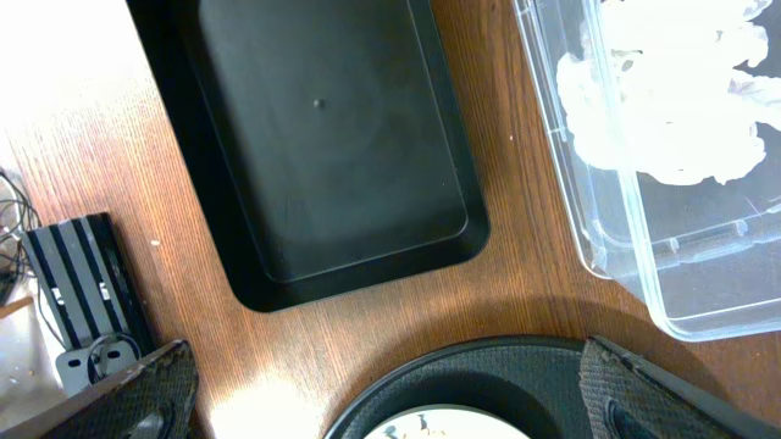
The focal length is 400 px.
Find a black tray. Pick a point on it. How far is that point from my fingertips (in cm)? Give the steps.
Where the fingertips would meet: pixel (387, 360), depth ≈ 9.5 cm
Black tray: pixel (305, 85), depth ≈ 29.5 cm
Forward = object depth − fingertip depth = 29.5 − 9.5 = 20.0 cm
Right of the fingertips ≈ -6.3 cm
Down from the fingertips ≈ -13.4 cm
Total distance = √(forward² + right² + down²) = √(20.0² + (-6.3)² + (-13.4)²) = 24.9 cm
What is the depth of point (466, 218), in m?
0.303
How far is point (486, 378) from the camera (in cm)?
32.1
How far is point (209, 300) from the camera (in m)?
0.330
